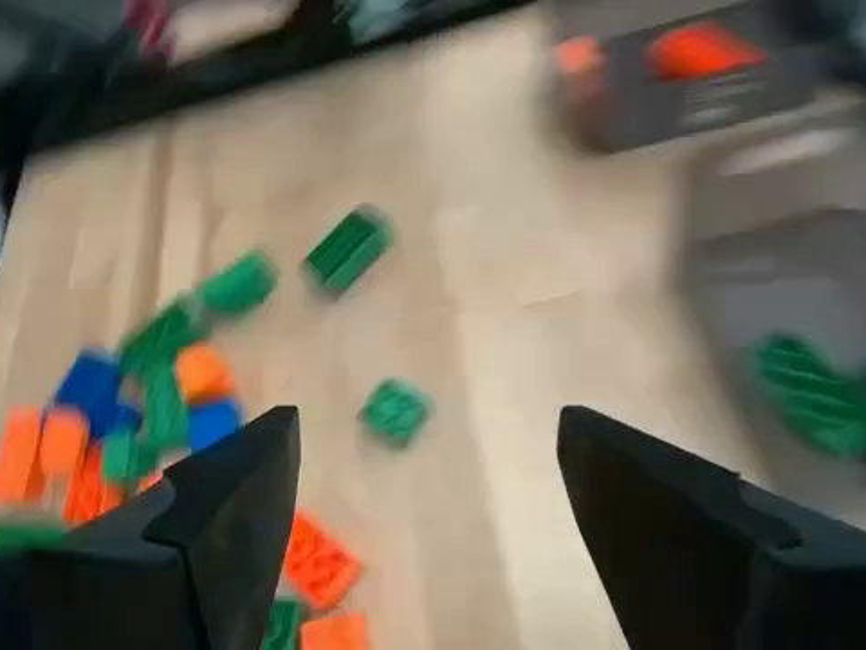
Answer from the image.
For someone facing the camera, would it be right to tell them the blue brick at <217, 417> is on their left compared to the green square block at <397, 408>?
[A] yes
[B] no
Answer: [B]
If the blue brick at <217, 417> were slid sideways to the farther side edge of the photo, which edge would it reach, left or right?
[A] left
[B] right
Answer: [B]
